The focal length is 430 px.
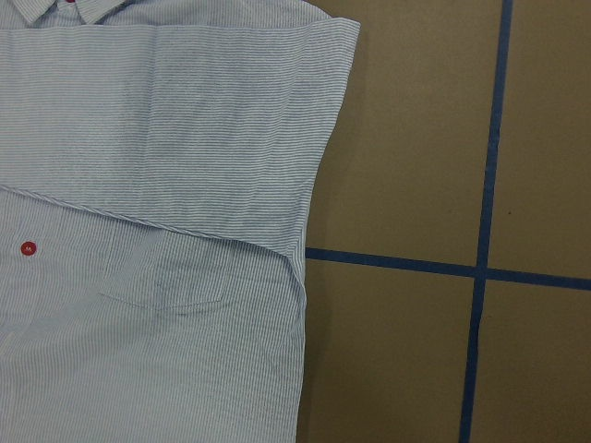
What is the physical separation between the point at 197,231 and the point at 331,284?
0.128m

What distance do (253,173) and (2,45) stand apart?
0.266 meters

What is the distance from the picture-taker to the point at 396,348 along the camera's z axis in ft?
1.254

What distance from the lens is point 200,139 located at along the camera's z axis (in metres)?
0.388

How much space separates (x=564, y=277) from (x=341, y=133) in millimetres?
241

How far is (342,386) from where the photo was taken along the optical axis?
1.247ft

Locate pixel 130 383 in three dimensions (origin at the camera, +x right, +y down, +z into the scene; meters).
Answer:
(-0.147, 0.145, 0.377)

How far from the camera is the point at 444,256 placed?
0.388m

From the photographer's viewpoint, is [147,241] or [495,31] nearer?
[147,241]

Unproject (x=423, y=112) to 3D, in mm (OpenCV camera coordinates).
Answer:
(117, -100, 395)

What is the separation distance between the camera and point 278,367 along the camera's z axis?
37.7 cm

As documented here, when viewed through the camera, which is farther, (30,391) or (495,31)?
(495,31)

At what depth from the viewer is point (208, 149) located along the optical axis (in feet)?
1.270

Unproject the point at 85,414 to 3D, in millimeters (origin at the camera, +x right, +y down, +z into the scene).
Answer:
(-186, 171, 374)

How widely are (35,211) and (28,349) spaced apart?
0.122 meters

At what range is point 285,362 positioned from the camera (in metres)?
0.376

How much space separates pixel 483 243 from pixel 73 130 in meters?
0.388

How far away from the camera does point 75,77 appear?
1.290 feet

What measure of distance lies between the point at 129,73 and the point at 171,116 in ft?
0.186

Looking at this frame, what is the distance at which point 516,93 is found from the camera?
1.300 feet
